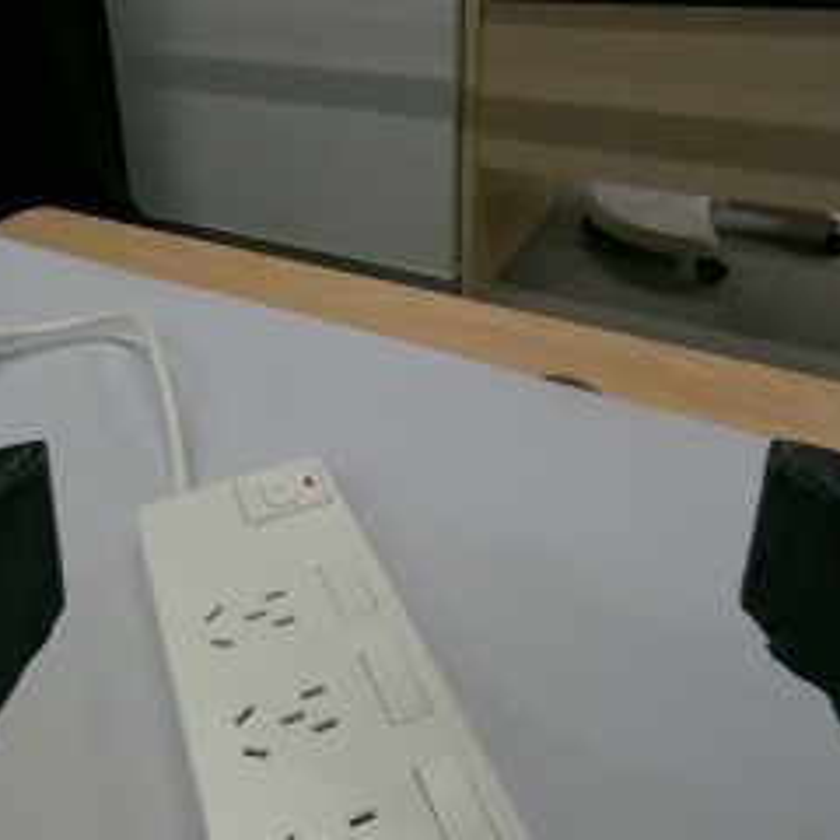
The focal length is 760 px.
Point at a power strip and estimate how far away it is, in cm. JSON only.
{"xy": [334, 743], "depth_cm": 23.4}
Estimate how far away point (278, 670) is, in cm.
25.6
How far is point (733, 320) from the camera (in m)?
1.55
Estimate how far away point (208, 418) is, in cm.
41.1
